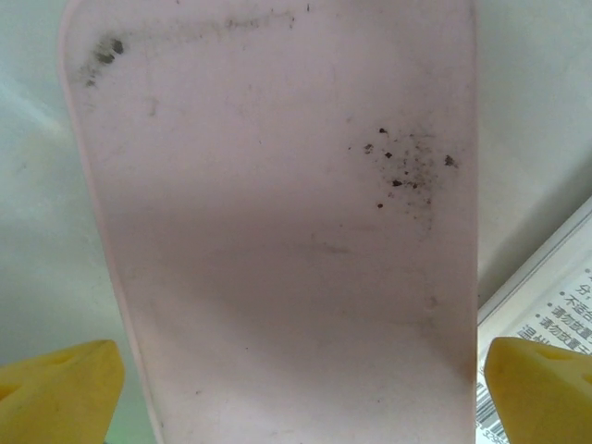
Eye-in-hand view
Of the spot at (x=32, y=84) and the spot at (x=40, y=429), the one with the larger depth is the spot at (x=32, y=84).
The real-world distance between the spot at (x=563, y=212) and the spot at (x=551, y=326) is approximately 3.8 cm.
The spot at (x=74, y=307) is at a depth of 11.8 cm.
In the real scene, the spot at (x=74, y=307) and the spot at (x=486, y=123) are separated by 14.0 cm, point to point.
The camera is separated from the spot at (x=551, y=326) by 11.8 cm.
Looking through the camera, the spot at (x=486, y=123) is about 10.4 cm away.
